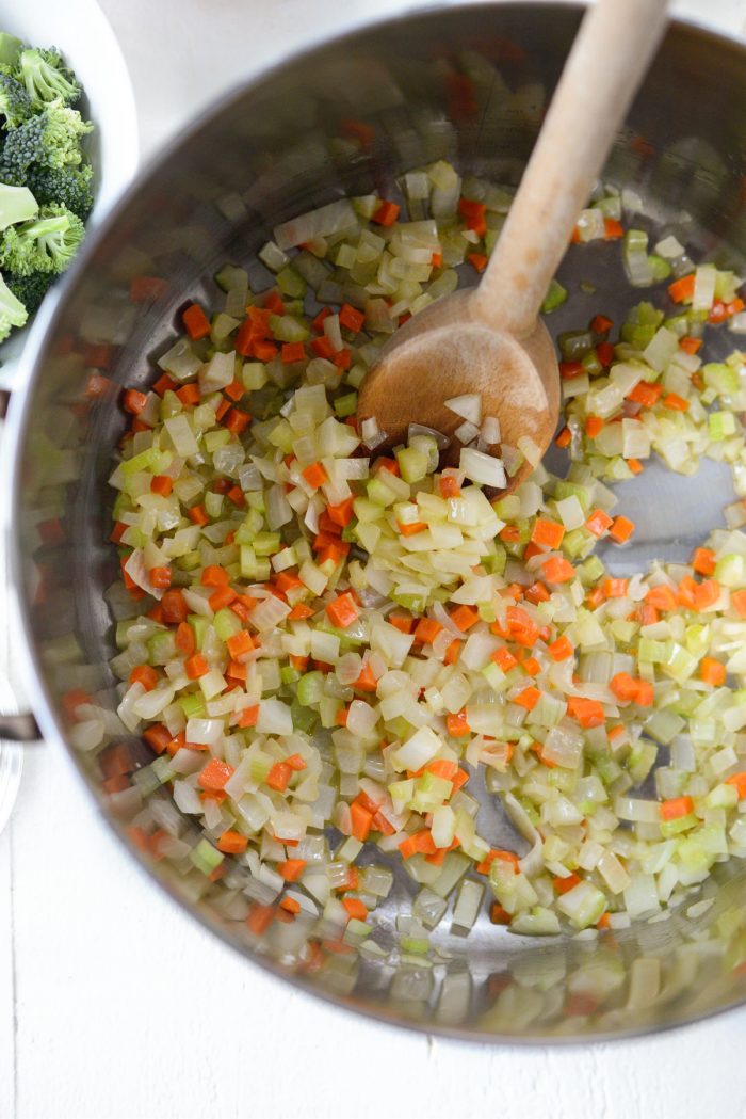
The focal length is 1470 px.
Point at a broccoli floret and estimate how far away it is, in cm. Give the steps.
Location: (63, 187)
Endpoints: (27, 176), (92, 196)
Size in the image = sqrt((92 - 27)^2 + (196 - 176)^2) = 68 px
Actual size ≈ 2.5 cm
Distance = focal length * actual size / size in the image = 1470 * 2.5 / 68 = 54.0 cm
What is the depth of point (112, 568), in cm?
57.0
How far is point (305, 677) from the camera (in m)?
0.575
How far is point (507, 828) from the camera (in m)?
0.597
